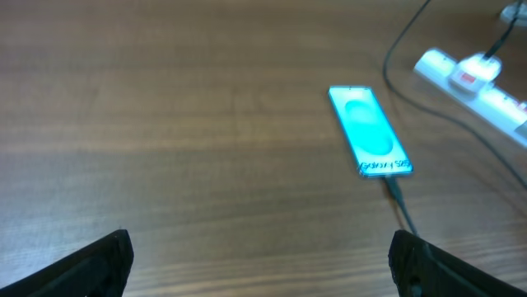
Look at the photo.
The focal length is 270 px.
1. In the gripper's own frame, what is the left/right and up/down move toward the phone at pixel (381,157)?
14 centimeters to the right / 8 centimeters down
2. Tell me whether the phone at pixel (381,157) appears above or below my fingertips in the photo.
above
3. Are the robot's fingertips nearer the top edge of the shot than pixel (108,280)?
yes
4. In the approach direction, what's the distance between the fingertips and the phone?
21 centimeters
